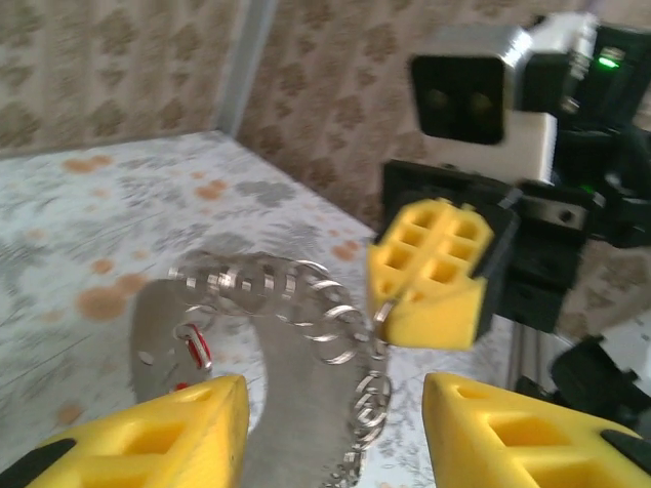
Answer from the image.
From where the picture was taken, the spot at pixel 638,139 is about 0.23m away.
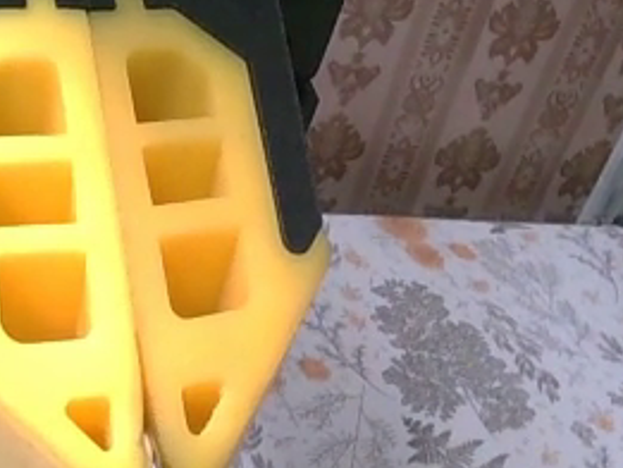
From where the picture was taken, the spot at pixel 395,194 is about 0.89m away.
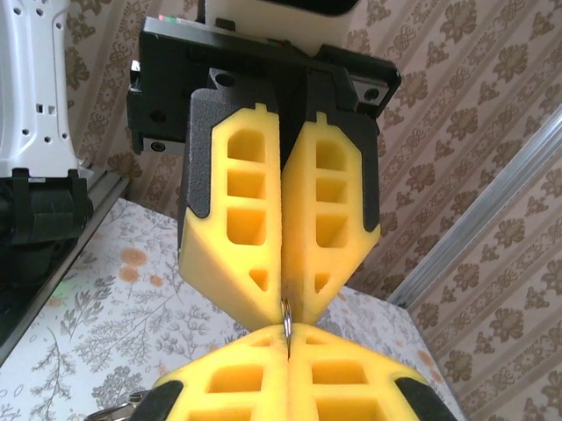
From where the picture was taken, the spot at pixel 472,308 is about 0.74m away.
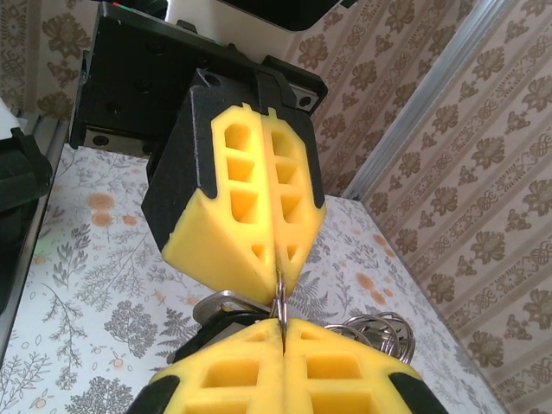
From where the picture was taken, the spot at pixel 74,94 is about 0.61m away.
